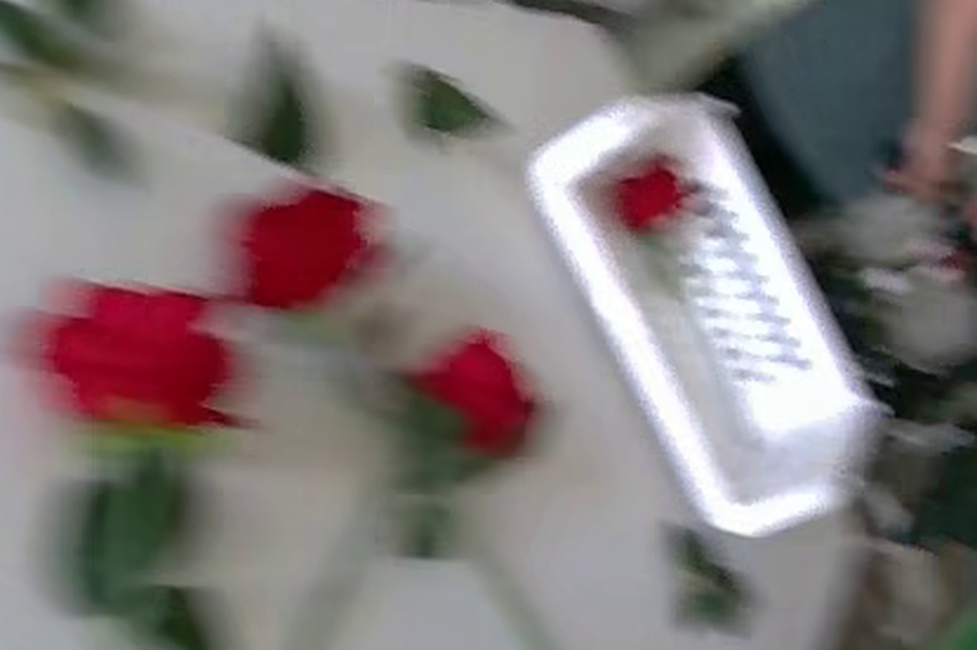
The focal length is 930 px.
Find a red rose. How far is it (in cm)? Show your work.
Position in the image: (495, 406)
Edge pixels: (446, 349), (517, 449)
Size in the image = sqrt((517 - 446)^2 + (449 - 349)^2) = 123 px
Actual size ≈ 7.6 cm
Distance from the camera = focal length * actual size / size in the image = 930 * 7.6 / 123 = 57.5 cm
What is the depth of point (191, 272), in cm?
48.3
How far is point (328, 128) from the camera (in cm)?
62.6
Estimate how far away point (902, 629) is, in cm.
347.9
